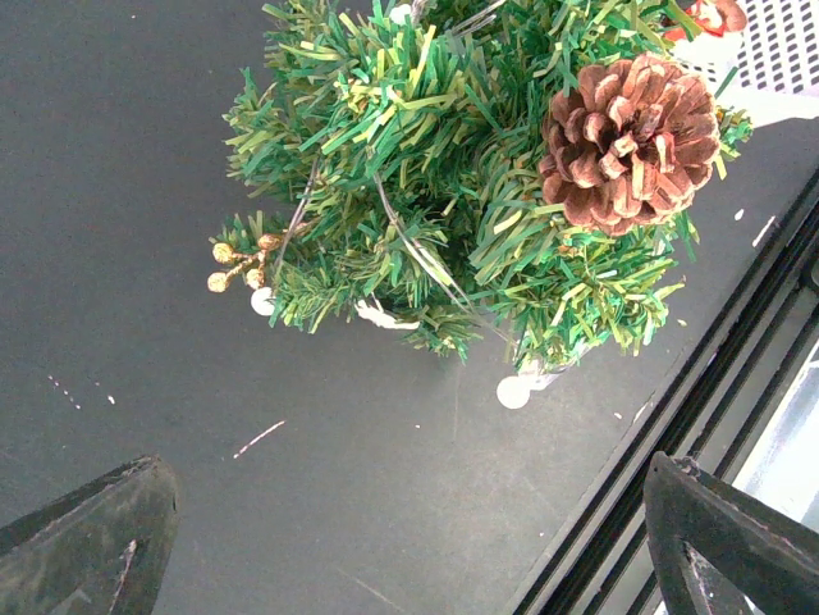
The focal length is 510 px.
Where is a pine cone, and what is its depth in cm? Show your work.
Position in the image: (632, 140)
Edges: (541, 163), (717, 126)
Apparent size = sqrt((717 - 541)^2 + (163 - 126)^2) = 180 px
Physical size ≈ 4.2 cm
Distance from the camera = focal length * physical size / apparent size = 510 * 4.2 / 180 = 11.9 cm
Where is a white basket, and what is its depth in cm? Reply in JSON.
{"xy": [774, 54], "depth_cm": 46.2}
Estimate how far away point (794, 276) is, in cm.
47.9
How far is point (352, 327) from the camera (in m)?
0.382
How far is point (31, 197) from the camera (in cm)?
35.1
